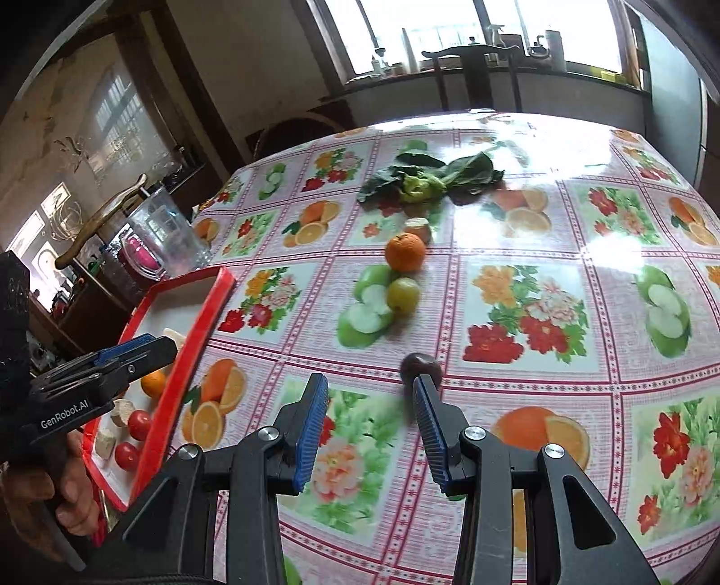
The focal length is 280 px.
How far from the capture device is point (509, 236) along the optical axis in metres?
0.224

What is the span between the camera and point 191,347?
0.232m

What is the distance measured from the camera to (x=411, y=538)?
0.361 feet

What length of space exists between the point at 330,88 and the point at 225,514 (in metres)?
1.770

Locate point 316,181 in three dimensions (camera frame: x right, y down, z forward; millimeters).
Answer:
(-79, -197, 389)

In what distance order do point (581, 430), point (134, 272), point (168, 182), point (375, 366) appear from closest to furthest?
point (581, 430)
point (375, 366)
point (134, 272)
point (168, 182)

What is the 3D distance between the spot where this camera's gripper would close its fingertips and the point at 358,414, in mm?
51

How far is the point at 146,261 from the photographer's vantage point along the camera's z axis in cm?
45.3

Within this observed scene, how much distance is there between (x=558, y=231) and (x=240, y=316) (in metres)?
0.330

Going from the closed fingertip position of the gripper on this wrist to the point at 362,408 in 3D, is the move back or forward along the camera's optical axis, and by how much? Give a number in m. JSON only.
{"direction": "forward", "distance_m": 0.042}

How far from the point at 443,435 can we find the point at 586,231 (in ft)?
0.807

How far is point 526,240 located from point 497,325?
9.7 cm

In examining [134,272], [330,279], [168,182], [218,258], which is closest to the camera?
[330,279]

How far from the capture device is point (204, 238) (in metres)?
0.427

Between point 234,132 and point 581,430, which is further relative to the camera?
point 234,132

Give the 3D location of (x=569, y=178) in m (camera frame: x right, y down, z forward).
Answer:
(0.234, -0.152, 0.230)

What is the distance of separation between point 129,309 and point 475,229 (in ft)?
2.932

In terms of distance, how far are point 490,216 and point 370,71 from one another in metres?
1.549

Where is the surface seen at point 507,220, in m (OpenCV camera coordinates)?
(0.137, -0.087, 0.236)

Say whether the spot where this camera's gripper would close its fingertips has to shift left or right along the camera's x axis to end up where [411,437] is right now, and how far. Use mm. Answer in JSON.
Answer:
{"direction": "right", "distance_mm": 25}

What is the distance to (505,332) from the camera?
174 mm

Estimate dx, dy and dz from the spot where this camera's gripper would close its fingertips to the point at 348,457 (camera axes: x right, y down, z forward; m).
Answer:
(-0.012, 0.054, 0.023)

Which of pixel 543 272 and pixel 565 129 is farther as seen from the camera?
pixel 565 129

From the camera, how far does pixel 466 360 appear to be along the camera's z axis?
0.170 metres

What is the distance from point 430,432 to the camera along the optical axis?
3.37 inches

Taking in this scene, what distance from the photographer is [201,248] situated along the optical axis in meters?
0.374

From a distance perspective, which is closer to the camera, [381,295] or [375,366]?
[375,366]
